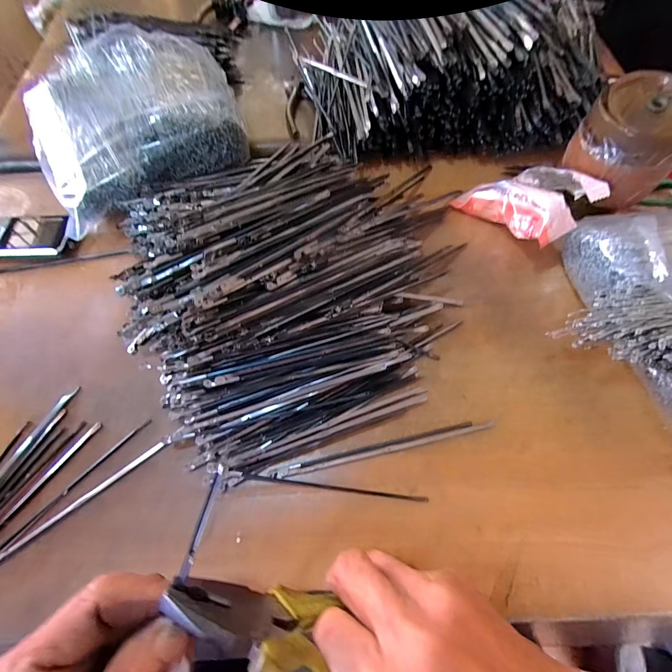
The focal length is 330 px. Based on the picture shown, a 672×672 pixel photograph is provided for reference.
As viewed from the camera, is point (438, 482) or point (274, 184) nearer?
point (438, 482)

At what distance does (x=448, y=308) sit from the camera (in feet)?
1.049

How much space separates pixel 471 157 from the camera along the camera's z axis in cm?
40.8

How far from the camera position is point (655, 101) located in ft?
0.883

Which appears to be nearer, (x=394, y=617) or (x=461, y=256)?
(x=394, y=617)

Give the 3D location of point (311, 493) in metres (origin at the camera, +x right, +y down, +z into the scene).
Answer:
(-0.020, 0.126, 0.266)

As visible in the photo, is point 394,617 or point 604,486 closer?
point 394,617

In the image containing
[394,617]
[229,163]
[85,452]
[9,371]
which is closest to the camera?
[394,617]

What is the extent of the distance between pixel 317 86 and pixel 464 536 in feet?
1.740

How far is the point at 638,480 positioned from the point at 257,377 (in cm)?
30.9

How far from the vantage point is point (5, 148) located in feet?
1.445

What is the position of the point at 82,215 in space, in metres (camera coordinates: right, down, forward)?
(-0.271, -0.129, 0.353)

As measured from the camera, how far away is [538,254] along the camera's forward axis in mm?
344

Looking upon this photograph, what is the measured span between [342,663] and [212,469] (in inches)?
6.51

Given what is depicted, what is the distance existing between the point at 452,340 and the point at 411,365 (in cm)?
4.7

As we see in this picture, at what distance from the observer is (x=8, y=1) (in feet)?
3.463

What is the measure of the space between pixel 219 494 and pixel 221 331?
128 mm

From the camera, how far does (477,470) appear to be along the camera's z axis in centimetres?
26.0

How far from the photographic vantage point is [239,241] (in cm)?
25.9

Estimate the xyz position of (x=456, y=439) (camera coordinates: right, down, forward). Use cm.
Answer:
(9.9, 8.5, 27.2)

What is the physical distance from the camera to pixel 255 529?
0.839 ft

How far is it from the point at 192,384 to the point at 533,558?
28.4cm

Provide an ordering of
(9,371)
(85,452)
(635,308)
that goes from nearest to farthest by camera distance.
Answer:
1. (635,308)
2. (85,452)
3. (9,371)
